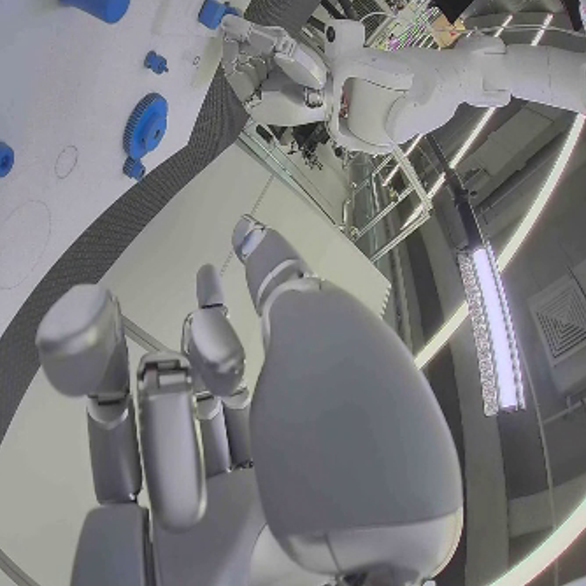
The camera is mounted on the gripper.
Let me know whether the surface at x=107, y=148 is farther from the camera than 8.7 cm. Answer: Yep
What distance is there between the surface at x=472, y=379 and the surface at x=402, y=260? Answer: Best guess: 165.0 cm.
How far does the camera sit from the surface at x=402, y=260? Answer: It's 317.6 cm away.
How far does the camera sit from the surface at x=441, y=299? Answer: Its depth is about 251.0 cm.
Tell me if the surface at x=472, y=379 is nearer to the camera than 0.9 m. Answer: Nope
